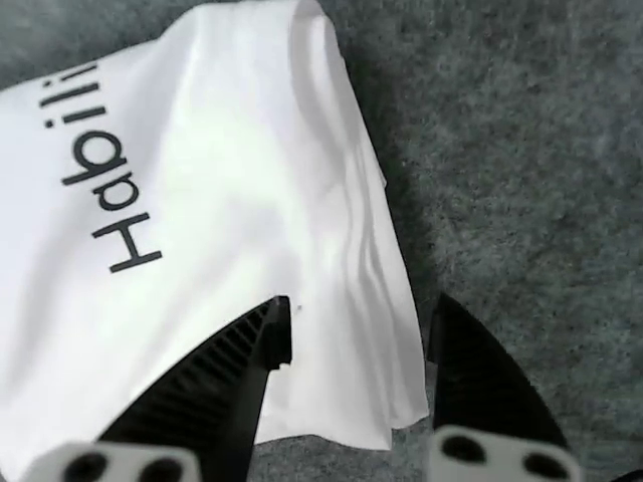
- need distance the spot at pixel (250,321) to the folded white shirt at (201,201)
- approximately 0.064 meters
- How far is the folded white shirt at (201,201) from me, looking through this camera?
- approximately 0.165 meters
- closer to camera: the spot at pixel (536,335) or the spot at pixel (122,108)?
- the spot at pixel (122,108)
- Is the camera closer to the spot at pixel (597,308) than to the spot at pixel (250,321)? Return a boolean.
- false
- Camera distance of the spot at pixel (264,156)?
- approximately 0.156 meters
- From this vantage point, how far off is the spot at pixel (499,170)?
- approximately 0.158 meters
